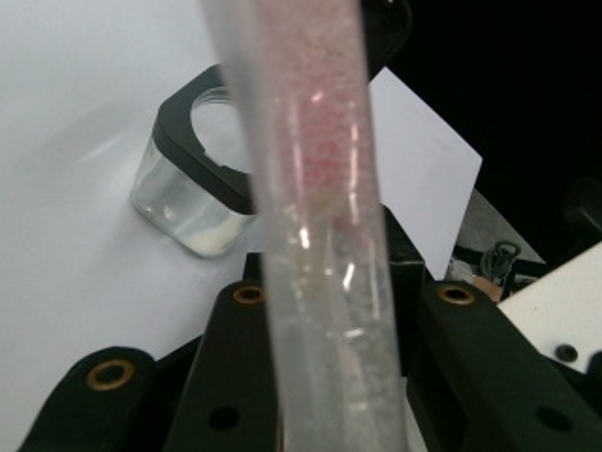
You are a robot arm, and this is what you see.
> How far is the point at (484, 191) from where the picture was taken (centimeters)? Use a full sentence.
The point at (484, 191) is at a depth of 135.0 cm.
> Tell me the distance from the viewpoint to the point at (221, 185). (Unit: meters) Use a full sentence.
The distance between the lens and the point at (221, 185) is 0.196 m.
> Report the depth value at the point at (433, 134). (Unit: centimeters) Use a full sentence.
From the lens, the point at (433, 134) is about 46.6 cm away.
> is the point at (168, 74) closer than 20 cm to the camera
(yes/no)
No.
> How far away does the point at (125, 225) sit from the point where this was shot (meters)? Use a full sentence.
Relative to the camera, the point at (125, 225) sits at a depth of 0.245 m.
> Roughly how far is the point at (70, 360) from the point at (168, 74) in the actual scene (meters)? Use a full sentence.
The 3D distance between the point at (70, 360) and the point at (168, 74) comes to 0.216 m.
